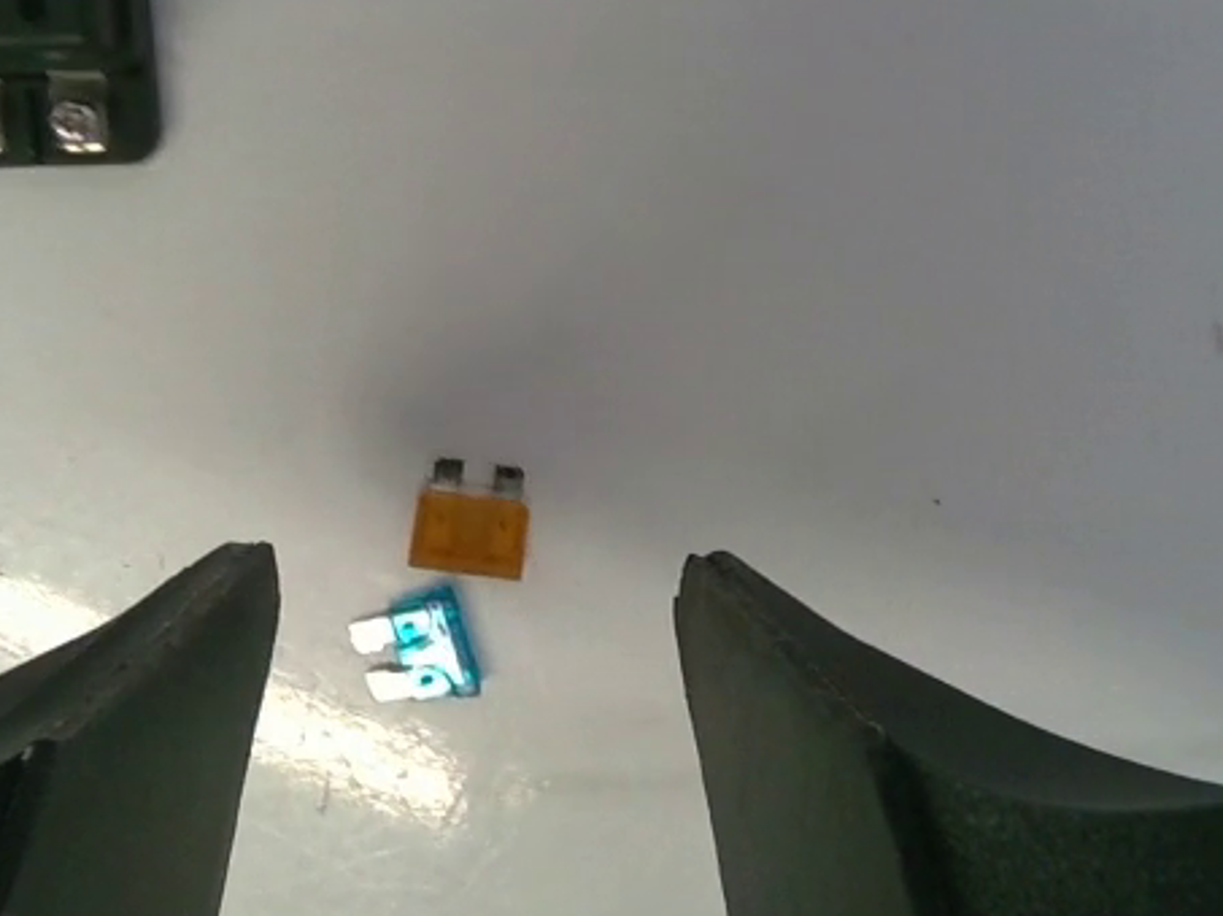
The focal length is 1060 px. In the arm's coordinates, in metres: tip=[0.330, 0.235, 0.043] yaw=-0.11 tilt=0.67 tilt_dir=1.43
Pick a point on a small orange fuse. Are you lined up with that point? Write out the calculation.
Small orange fuse: at (468, 530)
Where the gripper would land if it went straight down: (458, 524)
Error right in the picture ~ 0.002 m
Error up in the picture ~ -0.001 m
Picture right, in the arm's axes = (cos(yaw), sin(yaw)) = (cos(-0.11), sin(-0.11)) = (0.994, -0.110)
Picture up, in the arm's axes = (-sin(yaw), cos(yaw)) = (0.110, 0.994)
Move = error right * picture right + error up * picture up = 0.002 * (0.994, -0.110) + (-0.001) * (0.110, 0.994) = (0.002, -0.001) m
New position = tip + move = (0.330, 0.235) + (0.002, -0.001) = (0.332, 0.234) m
Length of the move = sqrt(0.002**2 + (-0.001)**2) = 0.002 m
Lined up (within 0.02 m)? 0.002 < 0.02, so yes
